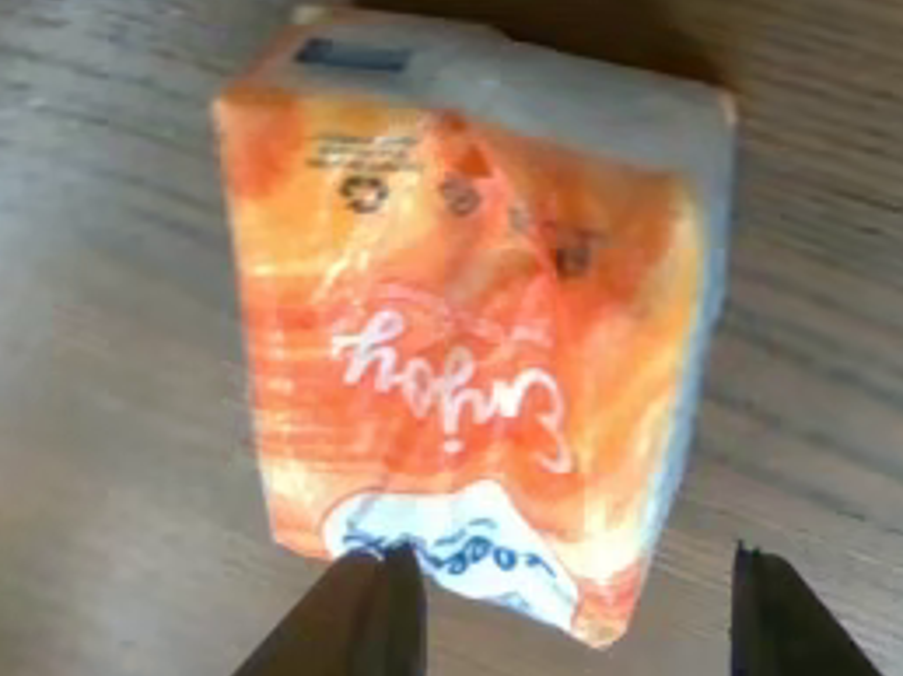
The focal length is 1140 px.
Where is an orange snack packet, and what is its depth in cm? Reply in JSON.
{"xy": [474, 176], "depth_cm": 11.0}
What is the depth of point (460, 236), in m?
0.113
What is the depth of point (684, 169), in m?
0.109
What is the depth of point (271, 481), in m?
0.143
